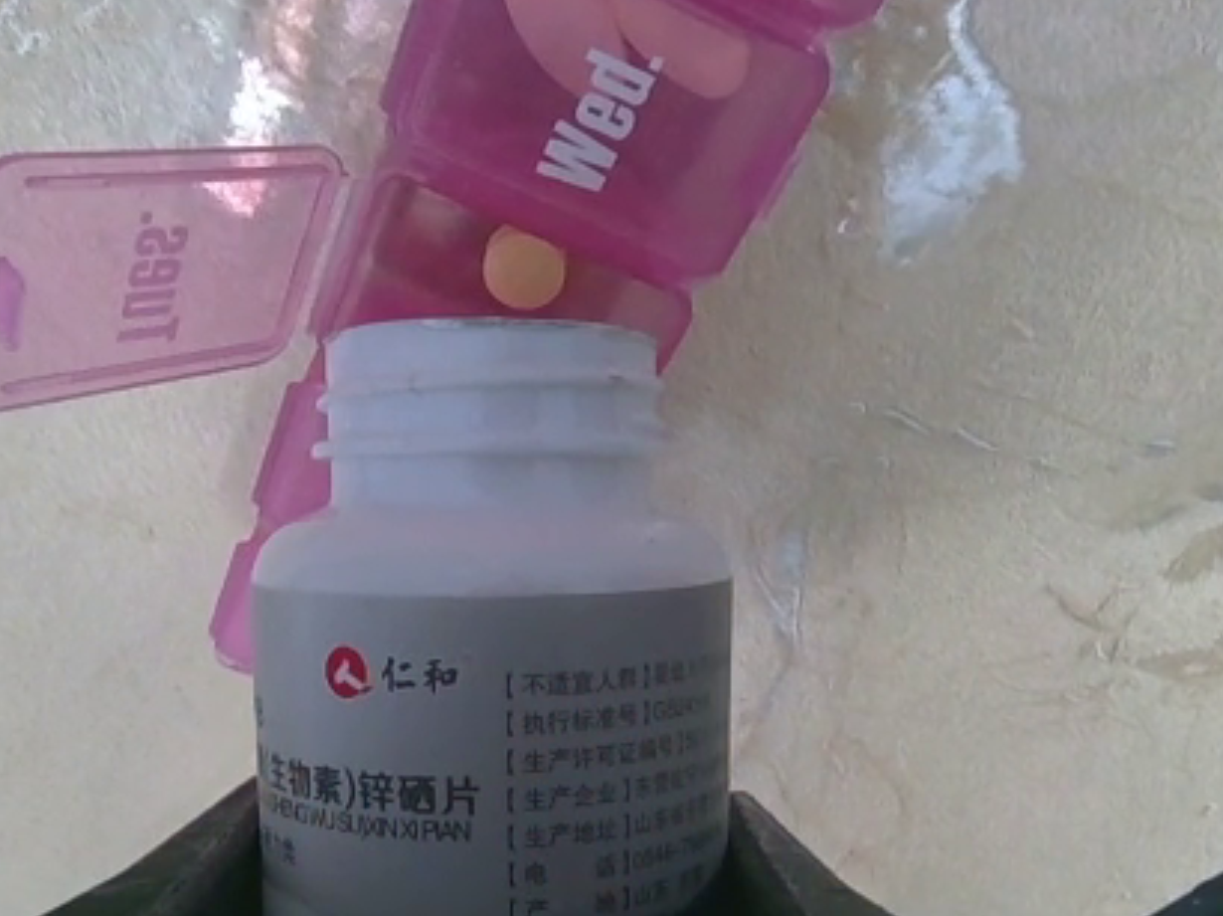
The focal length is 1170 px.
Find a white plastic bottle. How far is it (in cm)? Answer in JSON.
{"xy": [493, 640], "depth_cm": 10.1}
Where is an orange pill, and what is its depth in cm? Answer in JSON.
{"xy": [526, 273], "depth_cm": 13.2}
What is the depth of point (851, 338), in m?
0.15
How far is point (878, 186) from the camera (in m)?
0.14
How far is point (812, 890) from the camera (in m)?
0.10
